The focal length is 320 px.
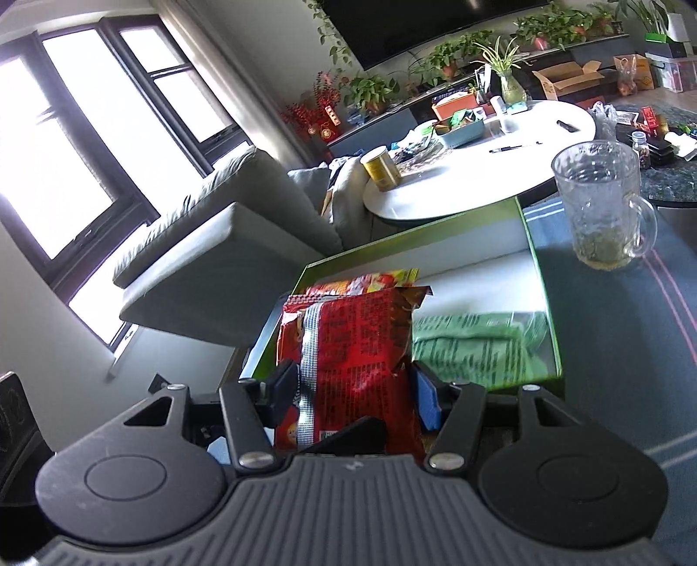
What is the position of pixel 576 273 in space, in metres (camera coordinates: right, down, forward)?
(0.204, -0.014, 0.244)

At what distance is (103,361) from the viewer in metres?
0.82

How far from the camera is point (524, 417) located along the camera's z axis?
66 mm

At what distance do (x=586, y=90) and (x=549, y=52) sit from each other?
420mm

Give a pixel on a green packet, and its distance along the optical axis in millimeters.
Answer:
(475, 348), 207 millimeters

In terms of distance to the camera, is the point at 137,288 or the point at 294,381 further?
the point at 137,288

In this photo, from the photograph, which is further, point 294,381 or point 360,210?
point 360,210

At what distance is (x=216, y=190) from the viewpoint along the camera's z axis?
55.5 centimetres

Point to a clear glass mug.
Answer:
(600,208)

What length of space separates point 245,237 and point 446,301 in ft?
1.14

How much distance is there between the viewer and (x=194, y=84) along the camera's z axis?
5.576ft

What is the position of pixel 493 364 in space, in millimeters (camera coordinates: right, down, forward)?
(92, 49, 192)

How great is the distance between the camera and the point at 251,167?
54.8cm

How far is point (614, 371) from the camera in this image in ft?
0.55

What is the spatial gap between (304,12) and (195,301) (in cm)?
218.3

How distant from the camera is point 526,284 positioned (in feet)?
0.90

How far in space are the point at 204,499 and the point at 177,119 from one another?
6.652 feet

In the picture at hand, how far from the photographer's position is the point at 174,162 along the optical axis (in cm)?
150.3

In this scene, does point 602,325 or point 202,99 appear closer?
point 602,325
